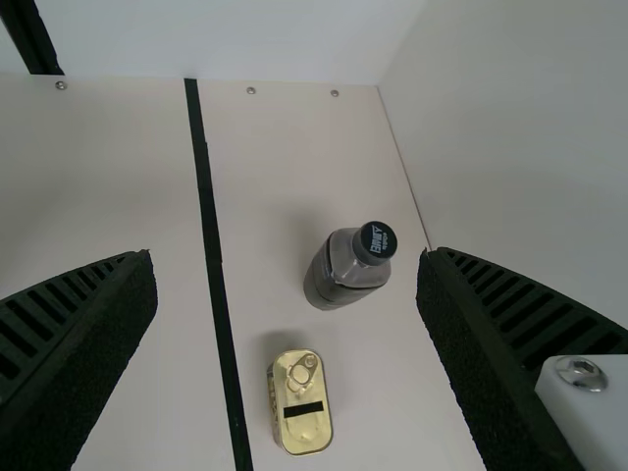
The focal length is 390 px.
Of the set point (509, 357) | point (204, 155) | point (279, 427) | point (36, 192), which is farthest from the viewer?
point (204, 155)

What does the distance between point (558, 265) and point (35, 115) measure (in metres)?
0.639

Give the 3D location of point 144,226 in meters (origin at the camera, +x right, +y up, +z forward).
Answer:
(-0.207, 0.011, 0.468)

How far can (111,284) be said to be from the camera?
3.71 inches

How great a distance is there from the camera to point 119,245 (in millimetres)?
451

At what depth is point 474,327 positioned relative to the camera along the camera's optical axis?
0.079 metres

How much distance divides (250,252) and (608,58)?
0.412m

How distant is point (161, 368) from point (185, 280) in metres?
0.101

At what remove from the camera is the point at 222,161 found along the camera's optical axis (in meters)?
0.533

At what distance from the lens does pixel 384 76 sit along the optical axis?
652mm

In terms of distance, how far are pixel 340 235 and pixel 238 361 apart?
189mm

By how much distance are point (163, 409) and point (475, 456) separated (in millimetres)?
377

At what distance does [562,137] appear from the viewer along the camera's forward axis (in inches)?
14.76

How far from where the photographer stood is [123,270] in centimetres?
10.0

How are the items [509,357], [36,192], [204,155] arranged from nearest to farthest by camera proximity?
1. [509,357]
2. [36,192]
3. [204,155]

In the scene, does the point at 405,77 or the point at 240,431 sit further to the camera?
the point at 405,77

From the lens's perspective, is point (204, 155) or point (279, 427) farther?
point (204, 155)

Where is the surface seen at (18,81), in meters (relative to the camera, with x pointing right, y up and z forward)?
(-0.385, 0.199, 0.496)

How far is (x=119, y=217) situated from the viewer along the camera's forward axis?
0.464 metres

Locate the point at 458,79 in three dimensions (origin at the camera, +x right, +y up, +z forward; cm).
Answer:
(18.6, 20.0, 49.5)

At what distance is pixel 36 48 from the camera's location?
0.477 metres

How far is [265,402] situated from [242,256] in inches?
6.87

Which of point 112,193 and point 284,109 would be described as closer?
point 112,193
